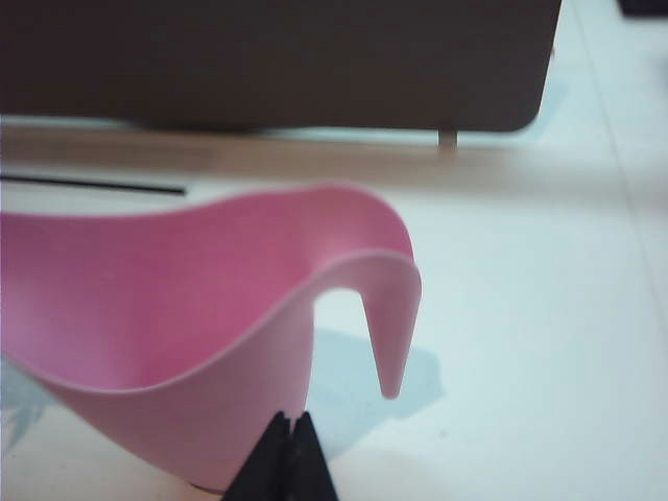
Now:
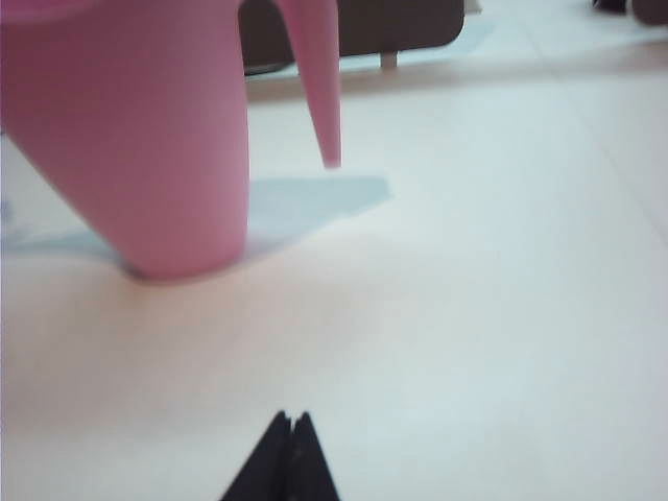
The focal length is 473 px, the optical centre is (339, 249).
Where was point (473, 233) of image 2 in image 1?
[526, 468]
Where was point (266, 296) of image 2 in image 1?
out of view
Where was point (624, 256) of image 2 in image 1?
out of view
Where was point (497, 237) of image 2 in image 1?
[551, 482]
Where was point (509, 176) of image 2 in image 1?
[569, 378]
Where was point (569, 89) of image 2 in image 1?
[640, 231]
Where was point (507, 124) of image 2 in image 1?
[570, 283]
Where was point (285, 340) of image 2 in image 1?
out of view
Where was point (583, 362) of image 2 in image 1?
out of view
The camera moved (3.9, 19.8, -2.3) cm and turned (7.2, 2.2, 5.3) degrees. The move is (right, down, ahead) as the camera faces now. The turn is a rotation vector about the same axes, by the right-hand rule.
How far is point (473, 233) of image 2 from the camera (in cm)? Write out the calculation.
Same point in image 1: (526, 468)
Lens distortion: small
Without the rotation = (526, 468) rotated by (-7.2, -2.2, -5.3) degrees = (540, 522)
Shift in y = 522 - 233 = 289 px
Pixels from centre = 522 - 249 = 273 px
Depth = (focal length · move down - pixels from centre · move ahead) / shift = (473 · 19.8 - 273 · (-2.3)) / 289 = (9365.4 - (-627.9)) / 289 = 9993.3 / 289 = 34.6 cm
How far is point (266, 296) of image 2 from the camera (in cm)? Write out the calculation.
Same point in image 1: out of view, so can't triangulate
Depth ≈ 31.9 cm
